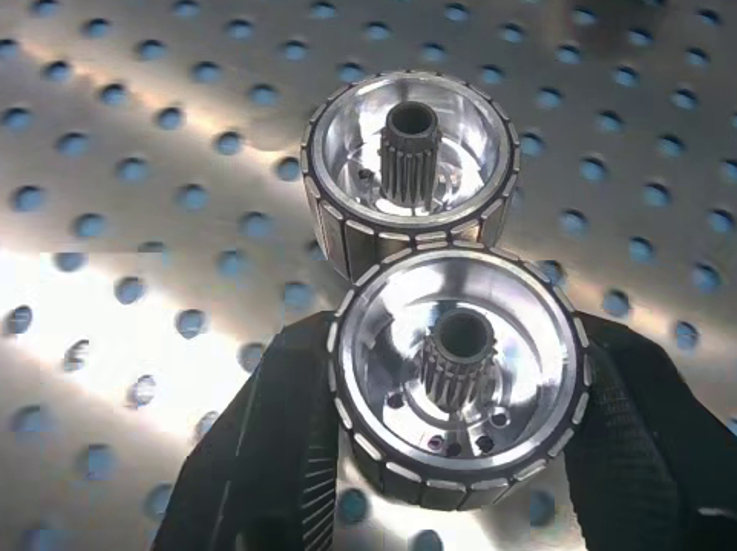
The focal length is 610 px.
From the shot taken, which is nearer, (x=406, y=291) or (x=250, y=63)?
(x=406, y=291)

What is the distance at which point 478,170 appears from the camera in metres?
0.119

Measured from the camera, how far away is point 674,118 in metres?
0.184

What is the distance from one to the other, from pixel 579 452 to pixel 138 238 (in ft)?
0.398

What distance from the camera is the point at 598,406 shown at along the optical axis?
80 millimetres

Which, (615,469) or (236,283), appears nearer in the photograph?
(615,469)

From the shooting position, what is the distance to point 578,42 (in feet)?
0.635

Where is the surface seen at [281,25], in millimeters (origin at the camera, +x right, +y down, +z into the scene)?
(-28, -80, 190)

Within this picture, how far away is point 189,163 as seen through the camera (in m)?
0.169

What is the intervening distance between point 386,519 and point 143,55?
0.150 metres

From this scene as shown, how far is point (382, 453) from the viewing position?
79 mm

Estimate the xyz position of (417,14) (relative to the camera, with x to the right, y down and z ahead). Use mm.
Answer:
(16, -85, 193)

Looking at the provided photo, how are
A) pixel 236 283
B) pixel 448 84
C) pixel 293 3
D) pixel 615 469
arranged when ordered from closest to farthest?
pixel 615 469, pixel 448 84, pixel 236 283, pixel 293 3

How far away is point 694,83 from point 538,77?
0.052m

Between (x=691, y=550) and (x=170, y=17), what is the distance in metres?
0.194

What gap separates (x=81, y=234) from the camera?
159 mm

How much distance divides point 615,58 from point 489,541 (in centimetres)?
15.2

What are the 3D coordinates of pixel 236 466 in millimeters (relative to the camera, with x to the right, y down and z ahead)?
(-14, 21, 65)

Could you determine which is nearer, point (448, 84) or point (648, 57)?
point (448, 84)

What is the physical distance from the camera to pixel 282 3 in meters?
0.193

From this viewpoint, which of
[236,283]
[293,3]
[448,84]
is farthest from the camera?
[293,3]

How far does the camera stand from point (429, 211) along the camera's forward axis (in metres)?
0.112
